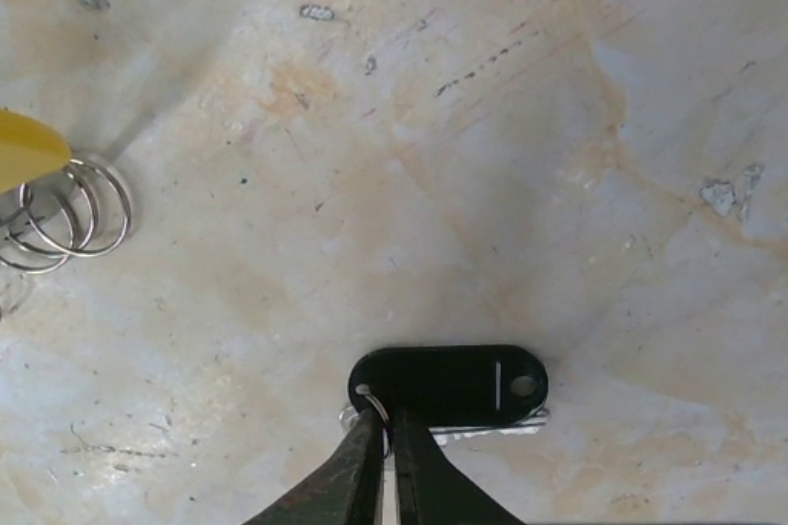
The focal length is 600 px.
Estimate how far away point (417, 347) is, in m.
0.146
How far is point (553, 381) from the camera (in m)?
0.147
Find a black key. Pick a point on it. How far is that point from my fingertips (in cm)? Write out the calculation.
Where the fingertips would meet: at (391, 421), depth ≈ 14.9 cm
Black key: at (450, 384), depth ≈ 14.7 cm
Forward = object depth - fingertip depth = 14.7 - 14.9 = -0.2 cm
Right of the fingertips ≈ 1.4 cm
Down from the fingertips ≈ -0.9 cm
Total distance = sqrt(forward^2 + right^2 + down^2) = sqrt((-0.2)^2 + 1.4^2 + (-0.9)^2) = 1.7 cm
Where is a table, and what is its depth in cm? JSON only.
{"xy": [715, 89], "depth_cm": 11.0}
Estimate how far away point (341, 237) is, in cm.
13.2
